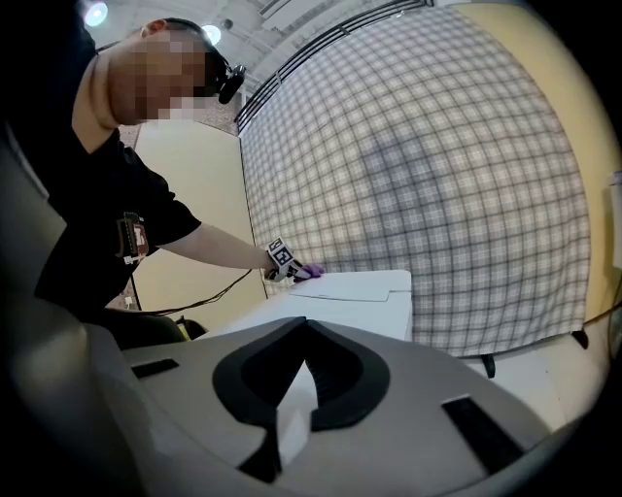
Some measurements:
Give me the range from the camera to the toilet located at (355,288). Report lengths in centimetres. 39.1 cm or so.
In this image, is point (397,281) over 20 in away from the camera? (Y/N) N.
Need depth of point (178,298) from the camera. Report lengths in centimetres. Its depth is about 64.3 cm.
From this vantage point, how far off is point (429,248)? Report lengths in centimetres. It's about 44.3 cm away.
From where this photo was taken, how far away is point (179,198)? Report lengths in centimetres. Around 72.0 cm.
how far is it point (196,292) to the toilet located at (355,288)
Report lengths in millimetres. Just about 906 mm.
